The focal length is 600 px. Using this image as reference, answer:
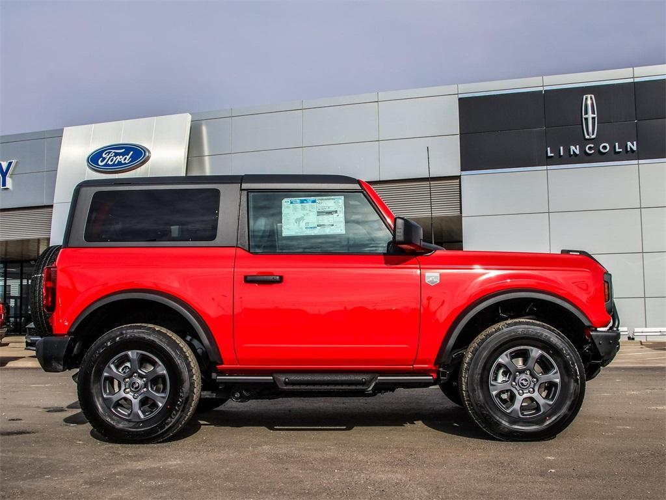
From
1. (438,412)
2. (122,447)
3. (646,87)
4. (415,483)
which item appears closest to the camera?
(415,483)

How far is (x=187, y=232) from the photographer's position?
477 centimetres

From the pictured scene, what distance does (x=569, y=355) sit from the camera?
436 cm

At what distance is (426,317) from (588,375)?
1.56 m

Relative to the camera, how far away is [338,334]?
4488 millimetres

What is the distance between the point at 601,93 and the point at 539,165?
8.92 feet

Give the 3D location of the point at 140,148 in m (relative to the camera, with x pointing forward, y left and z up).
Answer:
(20.19, 6.51, 3.43)

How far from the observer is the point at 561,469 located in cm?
371

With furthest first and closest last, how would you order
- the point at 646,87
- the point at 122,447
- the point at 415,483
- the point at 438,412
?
the point at 646,87 > the point at 438,412 > the point at 122,447 > the point at 415,483

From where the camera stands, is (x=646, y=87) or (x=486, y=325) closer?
(x=486, y=325)

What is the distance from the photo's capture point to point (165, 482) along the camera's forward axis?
11.5 feet

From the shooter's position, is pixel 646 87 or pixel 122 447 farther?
pixel 646 87

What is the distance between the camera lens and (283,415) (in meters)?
5.72

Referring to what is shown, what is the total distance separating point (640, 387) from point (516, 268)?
456 centimetres

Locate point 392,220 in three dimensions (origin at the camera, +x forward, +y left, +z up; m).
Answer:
(4.75, -0.47, 0.24)

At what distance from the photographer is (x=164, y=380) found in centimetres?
450

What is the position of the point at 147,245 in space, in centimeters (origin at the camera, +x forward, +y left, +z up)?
(472, 147, 4)

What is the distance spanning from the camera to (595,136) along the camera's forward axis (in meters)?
17.4

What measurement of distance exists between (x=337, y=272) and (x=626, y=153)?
50.7ft

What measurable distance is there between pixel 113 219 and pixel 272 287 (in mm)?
1445

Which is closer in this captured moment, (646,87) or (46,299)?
(46,299)

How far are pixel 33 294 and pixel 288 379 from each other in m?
2.47

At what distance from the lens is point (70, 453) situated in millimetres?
4215
